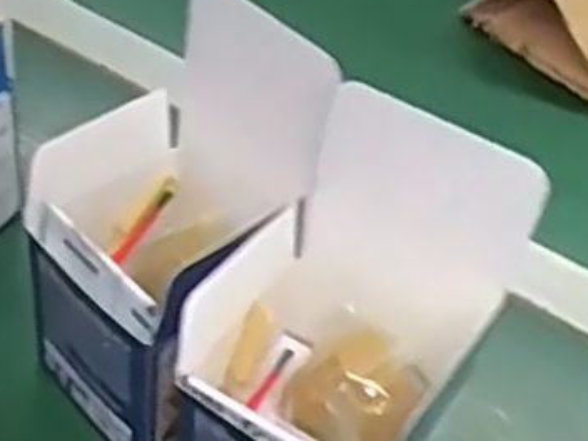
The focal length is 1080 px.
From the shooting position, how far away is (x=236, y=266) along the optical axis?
0.392 m

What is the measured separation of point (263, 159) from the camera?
43.6 centimetres

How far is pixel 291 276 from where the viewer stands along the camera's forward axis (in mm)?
446

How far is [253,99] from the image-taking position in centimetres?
42.5

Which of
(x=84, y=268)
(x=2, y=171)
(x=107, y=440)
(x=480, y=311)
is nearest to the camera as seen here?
(x=480, y=311)

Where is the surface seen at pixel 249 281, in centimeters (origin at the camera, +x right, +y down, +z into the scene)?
(-1.7, 2.3, 40.6)

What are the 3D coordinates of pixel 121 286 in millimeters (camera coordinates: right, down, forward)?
(-68, 26, 419)

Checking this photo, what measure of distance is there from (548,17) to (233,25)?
32.9cm

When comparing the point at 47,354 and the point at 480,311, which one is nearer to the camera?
the point at 480,311

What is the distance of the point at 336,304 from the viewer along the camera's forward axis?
1.455ft

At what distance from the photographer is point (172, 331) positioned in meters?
0.399

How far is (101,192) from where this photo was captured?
45.6cm

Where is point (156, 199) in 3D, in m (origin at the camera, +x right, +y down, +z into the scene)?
(-0.061, -0.009, 0.476)

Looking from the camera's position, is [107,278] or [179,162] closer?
[107,278]

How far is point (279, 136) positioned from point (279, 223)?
1.51 inches

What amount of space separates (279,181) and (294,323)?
2.51 inches

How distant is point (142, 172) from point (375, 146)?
11.7 centimetres

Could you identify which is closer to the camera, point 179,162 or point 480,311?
point 480,311

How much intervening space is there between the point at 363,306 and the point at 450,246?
59 millimetres

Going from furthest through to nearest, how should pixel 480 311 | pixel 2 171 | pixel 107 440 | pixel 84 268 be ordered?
pixel 2 171, pixel 107 440, pixel 84 268, pixel 480 311

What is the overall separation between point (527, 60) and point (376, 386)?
36.4 cm

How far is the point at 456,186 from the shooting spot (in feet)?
1.239

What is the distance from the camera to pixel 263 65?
414mm
